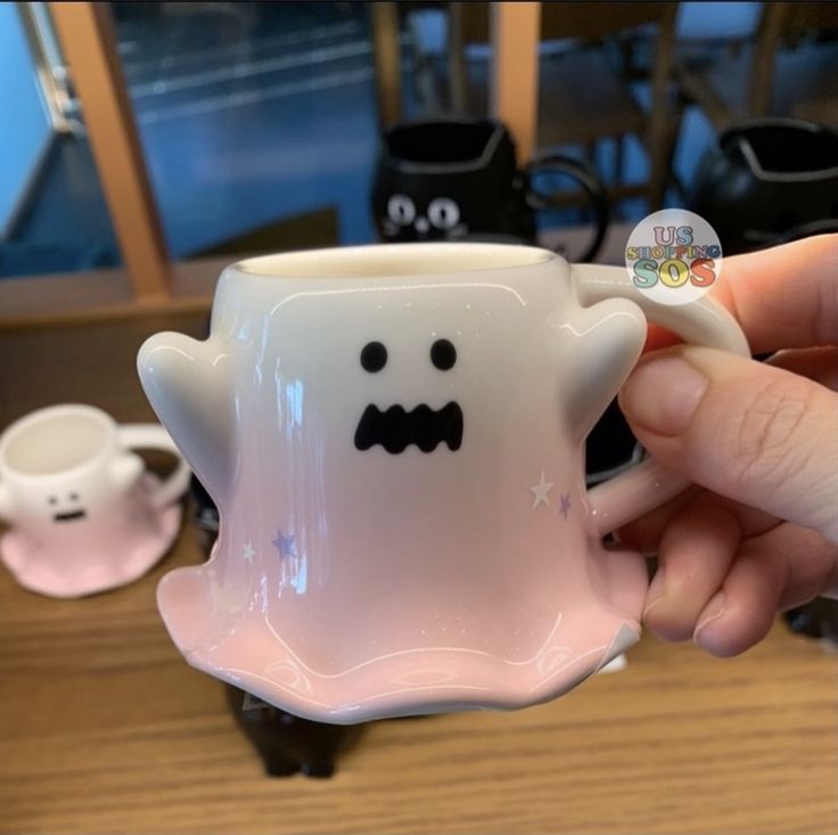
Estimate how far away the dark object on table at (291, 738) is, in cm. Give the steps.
Endpoints: (224, 688), (358, 734)
Real size ≈ 6.6 cm
Size in the image = sqrt((358 - 224)^2 + (734 - 688)^2) = 142 px
Focal length ≈ 900 px
Depth = focal length * real size / size in the image = 900 * 6.6 / 142 = 41.8 cm
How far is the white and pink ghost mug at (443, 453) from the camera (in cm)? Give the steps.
Endpoints: (136, 354), (746, 354)
Real size ≈ 16.6 cm
Size in the image = 746 - 136 = 610 px
Depth = focal length * real size / size in the image = 900 * 16.6 / 610 = 24.5 cm
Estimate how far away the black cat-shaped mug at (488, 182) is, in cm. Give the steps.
Endpoints: (371, 177), (610, 201)
Real size ≈ 15.2 cm
Size in the image = sqrt((610 - 371)^2 + (201 - 177)^2) = 240 px
Depth = focal length * real size / size in the image = 900 * 15.2 / 240 = 57.0 cm
